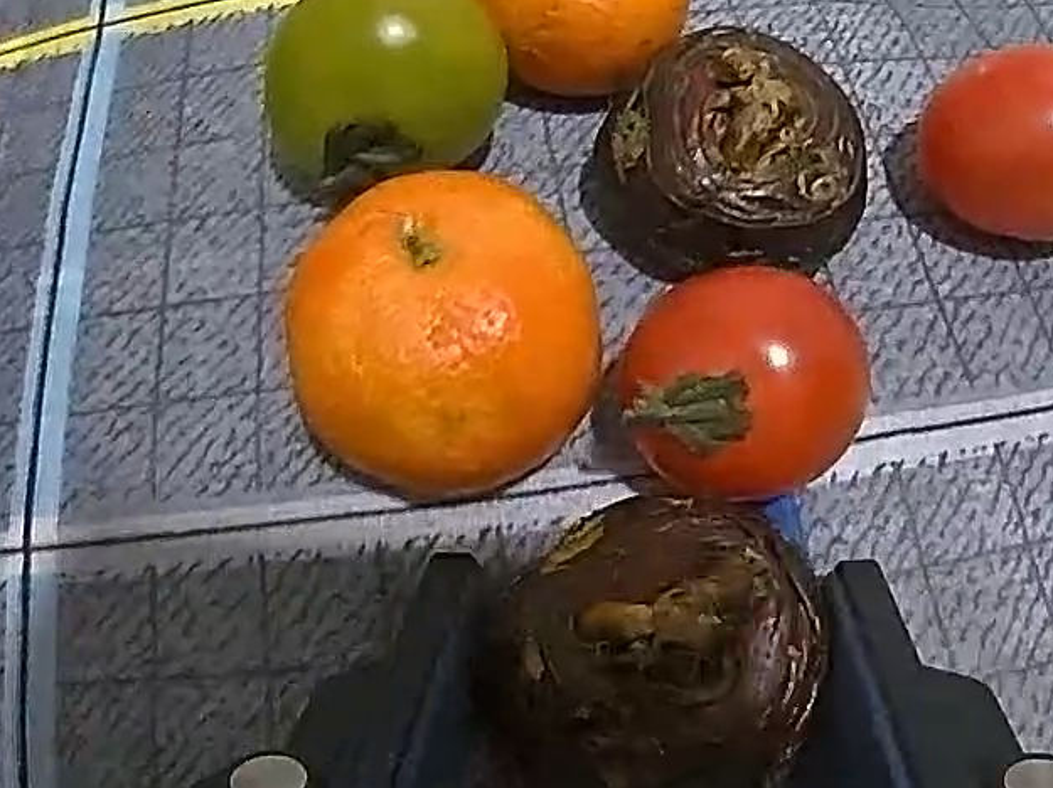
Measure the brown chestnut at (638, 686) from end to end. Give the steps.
Real size ≈ 3.5 cm
Endpoints: (557, 772), (779, 537)
Size in pixels = √((779 - 557)² + (772 - 537)²) = 323 px
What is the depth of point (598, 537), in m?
0.110
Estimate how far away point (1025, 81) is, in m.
0.144
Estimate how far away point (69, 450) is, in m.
0.132
